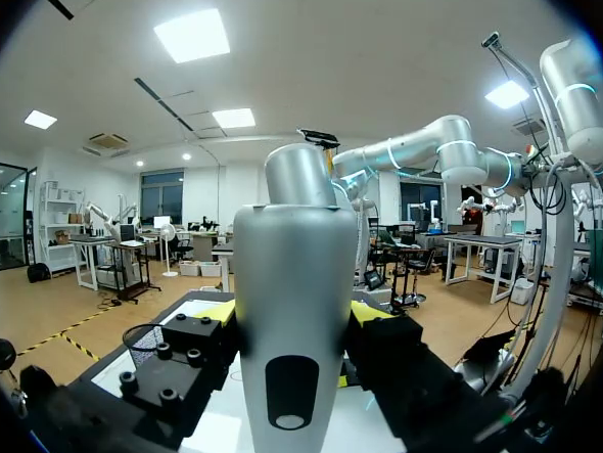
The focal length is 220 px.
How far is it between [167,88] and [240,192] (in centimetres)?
339.1

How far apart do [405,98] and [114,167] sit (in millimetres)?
6389

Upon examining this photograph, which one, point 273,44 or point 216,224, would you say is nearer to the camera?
point 273,44

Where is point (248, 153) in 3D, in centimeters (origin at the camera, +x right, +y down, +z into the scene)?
(-117.1, -162.5, 454.8)

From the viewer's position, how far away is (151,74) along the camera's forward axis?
4.703ft

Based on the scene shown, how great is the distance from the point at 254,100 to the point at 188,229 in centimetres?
370.6

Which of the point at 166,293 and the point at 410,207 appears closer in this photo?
the point at 166,293

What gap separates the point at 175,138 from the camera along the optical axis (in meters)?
3.360

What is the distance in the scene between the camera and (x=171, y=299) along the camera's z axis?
2348 mm

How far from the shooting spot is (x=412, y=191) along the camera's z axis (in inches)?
204.74

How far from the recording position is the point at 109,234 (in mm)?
2331

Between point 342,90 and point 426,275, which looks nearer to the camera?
point 342,90

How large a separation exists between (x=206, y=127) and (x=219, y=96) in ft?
3.430

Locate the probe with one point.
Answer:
(292,293)

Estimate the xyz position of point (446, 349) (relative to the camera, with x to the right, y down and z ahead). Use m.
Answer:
(1.198, 1.009, 1.266)

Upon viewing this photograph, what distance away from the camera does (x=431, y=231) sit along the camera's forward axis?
380.9 centimetres

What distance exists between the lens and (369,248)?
2369 millimetres

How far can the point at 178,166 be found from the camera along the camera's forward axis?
4.935m
